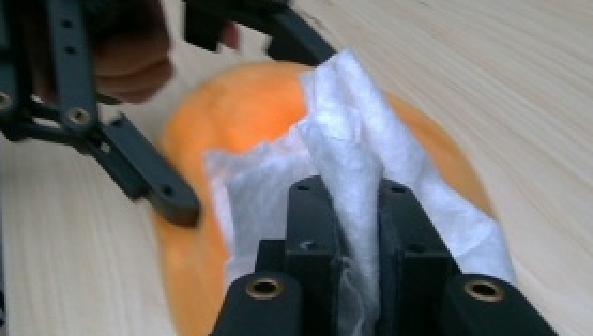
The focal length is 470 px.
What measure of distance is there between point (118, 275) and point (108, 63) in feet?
0.366

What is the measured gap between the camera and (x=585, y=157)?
245 millimetres

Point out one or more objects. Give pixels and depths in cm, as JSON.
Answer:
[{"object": "white tissue", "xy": [356, 165], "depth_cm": 9.8}]

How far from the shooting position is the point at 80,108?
144 millimetres

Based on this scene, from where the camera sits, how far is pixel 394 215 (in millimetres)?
86

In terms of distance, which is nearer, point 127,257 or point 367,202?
point 367,202

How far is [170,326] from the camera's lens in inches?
8.51

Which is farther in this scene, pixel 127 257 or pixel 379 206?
pixel 127 257

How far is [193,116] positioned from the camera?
0.492 feet

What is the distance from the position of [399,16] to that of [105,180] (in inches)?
10.01

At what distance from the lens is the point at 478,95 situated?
293mm

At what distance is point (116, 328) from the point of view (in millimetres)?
220

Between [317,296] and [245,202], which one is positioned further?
[245,202]

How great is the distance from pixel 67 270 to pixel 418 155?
0.688 feet

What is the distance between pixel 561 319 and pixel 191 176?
0.525 feet

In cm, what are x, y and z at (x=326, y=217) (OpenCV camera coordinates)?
(0.6, 0.9, 8.6)

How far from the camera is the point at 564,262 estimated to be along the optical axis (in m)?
0.206

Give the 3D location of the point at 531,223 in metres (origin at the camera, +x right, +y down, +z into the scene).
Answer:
(0.114, 0.027, 0.222)
